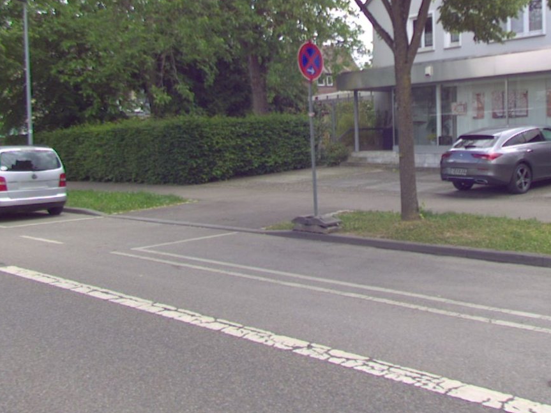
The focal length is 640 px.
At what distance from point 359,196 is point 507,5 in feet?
18.6

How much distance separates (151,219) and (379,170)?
976 centimetres

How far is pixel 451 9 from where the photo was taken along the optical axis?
10886 millimetres

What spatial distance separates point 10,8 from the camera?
88.9ft

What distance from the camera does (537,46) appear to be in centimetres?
1658

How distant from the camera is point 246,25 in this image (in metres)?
23.0

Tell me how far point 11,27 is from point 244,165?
1121cm

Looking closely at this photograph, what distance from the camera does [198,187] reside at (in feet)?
66.3

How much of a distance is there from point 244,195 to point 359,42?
13.9 meters

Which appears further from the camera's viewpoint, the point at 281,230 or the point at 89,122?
the point at 89,122

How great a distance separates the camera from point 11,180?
13909mm

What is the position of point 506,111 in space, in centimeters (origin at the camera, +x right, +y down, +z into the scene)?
(677, -268, 1797)

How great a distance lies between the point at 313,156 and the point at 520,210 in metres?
13.9

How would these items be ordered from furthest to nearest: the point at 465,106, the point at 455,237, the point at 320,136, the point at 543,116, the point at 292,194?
the point at 320,136
the point at 465,106
the point at 543,116
the point at 292,194
the point at 455,237

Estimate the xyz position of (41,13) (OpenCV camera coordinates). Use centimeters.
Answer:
(-1126, -912, 3119)

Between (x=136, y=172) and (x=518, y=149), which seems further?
(x=136, y=172)

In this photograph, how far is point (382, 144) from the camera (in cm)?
2512

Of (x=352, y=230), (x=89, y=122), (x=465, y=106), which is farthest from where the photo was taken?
(x=89, y=122)

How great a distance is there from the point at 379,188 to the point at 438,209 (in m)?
4.30

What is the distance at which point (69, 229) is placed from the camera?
41.0ft

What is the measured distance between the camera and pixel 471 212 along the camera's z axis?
11020mm

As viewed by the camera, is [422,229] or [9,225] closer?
[422,229]

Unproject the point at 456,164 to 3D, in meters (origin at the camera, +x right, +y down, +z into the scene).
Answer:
(3.96, -0.89, 13.62)
